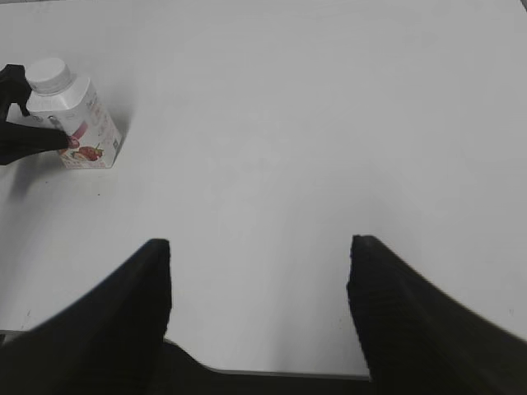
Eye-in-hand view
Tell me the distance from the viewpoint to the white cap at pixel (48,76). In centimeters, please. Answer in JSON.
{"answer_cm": 37.3}
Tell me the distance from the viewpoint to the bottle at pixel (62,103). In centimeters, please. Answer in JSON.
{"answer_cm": 38.5}
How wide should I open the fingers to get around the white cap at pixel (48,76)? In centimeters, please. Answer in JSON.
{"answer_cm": 3.7}
